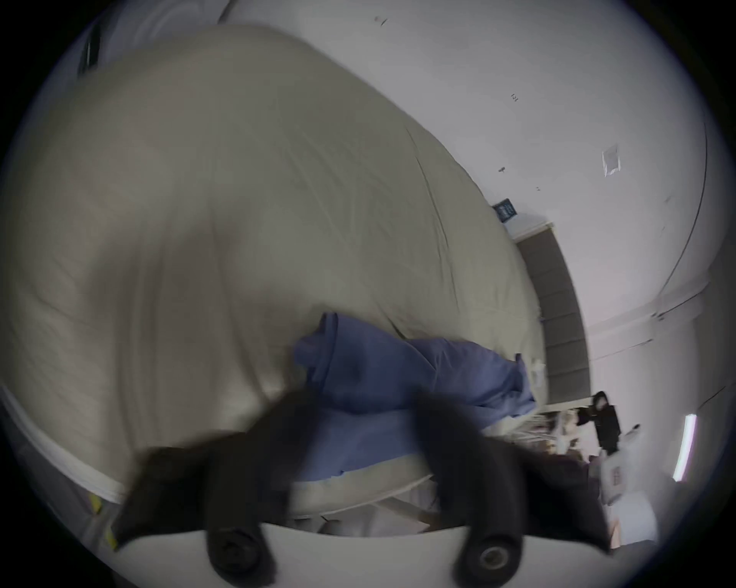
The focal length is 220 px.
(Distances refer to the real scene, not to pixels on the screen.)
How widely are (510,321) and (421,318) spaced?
508 mm

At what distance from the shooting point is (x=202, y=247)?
0.433 feet

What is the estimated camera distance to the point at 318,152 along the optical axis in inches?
9.62

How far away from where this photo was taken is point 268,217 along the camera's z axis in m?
0.176

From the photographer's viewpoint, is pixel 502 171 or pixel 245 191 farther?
pixel 502 171

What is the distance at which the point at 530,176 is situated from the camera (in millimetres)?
915

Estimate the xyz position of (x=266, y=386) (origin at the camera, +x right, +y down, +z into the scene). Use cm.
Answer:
(-7.3, 6.6, 13.6)

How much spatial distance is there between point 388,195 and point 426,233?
0.093 meters

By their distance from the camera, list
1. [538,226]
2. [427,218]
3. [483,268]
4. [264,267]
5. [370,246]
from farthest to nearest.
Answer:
[538,226] > [483,268] > [427,218] > [370,246] > [264,267]

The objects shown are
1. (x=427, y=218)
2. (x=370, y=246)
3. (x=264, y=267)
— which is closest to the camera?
(x=264, y=267)

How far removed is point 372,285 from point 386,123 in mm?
487

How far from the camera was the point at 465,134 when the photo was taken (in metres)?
0.808

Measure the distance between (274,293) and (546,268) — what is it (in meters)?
1.521

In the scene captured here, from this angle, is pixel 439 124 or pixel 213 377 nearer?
pixel 213 377

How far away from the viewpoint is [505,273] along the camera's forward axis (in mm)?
712

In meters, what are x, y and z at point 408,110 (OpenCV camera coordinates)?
(0.179, -0.835, 0.743)

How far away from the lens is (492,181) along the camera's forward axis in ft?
3.353

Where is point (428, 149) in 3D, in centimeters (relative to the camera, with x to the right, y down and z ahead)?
(19.6, -47.6, 59.3)

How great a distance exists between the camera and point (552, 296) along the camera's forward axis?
3.280 feet

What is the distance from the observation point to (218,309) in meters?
0.131

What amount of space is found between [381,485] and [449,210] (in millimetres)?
541

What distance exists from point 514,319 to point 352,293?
679 millimetres

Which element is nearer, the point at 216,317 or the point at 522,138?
the point at 216,317
